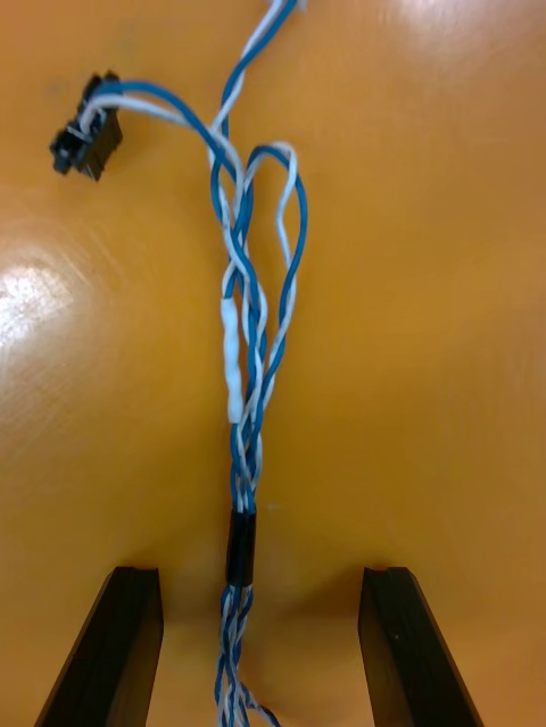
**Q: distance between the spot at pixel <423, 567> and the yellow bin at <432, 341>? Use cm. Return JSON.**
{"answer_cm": 5}

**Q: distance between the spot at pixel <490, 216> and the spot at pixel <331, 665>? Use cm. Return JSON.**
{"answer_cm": 11}

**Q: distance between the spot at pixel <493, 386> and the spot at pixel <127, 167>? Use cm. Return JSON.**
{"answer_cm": 8}

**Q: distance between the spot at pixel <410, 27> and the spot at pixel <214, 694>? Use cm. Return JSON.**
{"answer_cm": 15}

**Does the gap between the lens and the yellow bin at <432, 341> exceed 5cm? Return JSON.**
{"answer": true}

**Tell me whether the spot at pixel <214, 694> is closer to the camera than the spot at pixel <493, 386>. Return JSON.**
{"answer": false}

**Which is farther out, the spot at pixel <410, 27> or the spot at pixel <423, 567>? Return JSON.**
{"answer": "spot at pixel <423, 567>"}

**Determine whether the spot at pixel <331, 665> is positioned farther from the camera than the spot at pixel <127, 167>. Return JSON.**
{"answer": true}

